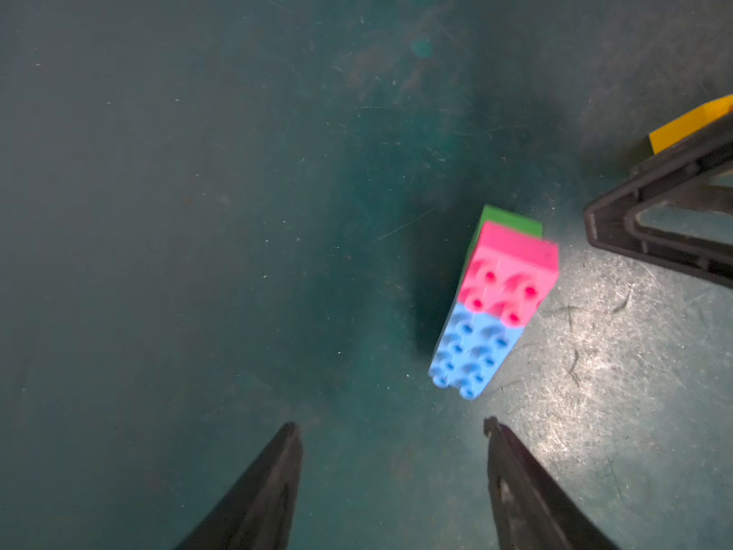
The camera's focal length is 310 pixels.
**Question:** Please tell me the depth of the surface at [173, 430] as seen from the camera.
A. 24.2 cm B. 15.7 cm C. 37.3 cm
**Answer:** A. 24.2 cm

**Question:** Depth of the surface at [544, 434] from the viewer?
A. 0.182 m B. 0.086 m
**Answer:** A. 0.182 m

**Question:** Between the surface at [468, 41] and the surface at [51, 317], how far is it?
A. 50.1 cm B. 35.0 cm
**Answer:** B. 35.0 cm

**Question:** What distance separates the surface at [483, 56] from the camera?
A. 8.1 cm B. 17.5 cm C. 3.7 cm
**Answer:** B. 17.5 cm

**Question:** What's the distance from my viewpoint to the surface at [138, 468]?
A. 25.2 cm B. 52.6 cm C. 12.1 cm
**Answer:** A. 25.2 cm

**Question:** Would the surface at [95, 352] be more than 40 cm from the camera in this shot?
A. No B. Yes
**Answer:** A. No

